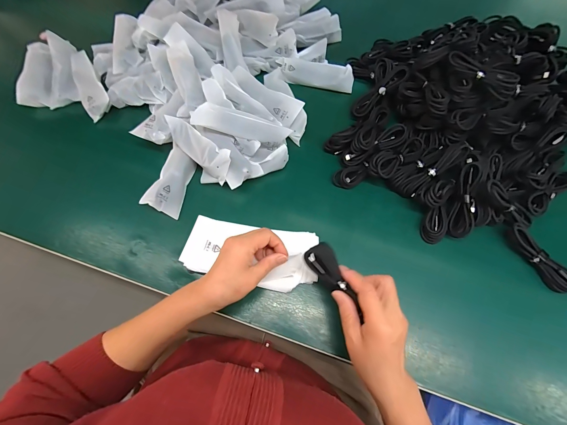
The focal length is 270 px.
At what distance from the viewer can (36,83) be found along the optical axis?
0.50 m

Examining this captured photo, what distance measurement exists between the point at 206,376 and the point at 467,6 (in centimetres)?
109.4

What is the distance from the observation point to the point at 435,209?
16.25 inches

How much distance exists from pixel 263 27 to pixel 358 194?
35.8 cm

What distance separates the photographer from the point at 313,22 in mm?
546

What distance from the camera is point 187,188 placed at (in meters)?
0.45

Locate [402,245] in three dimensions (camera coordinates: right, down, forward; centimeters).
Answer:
(19.2, 5.4, 42.9)

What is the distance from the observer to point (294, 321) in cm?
37.6

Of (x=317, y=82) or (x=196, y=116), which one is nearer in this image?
(x=196, y=116)

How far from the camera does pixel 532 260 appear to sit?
1.282ft

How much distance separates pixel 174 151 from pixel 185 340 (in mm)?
308

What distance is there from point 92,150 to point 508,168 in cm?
77.1

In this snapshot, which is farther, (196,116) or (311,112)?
(311,112)

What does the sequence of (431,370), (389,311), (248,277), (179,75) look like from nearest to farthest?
1. (389,311)
2. (248,277)
3. (431,370)
4. (179,75)

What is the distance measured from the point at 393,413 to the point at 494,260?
0.29 metres

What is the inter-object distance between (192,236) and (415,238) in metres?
0.35

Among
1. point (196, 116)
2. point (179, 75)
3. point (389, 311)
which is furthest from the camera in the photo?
point (179, 75)

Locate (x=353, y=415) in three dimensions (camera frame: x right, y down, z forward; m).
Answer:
(0.063, 0.183, 0.239)

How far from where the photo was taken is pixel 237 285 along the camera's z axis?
314 millimetres

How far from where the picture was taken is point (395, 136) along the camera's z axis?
1.477ft

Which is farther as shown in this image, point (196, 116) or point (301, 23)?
point (301, 23)

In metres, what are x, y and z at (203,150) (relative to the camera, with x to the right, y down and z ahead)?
(-0.126, -0.097, 0.420)

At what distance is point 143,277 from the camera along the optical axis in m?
0.40
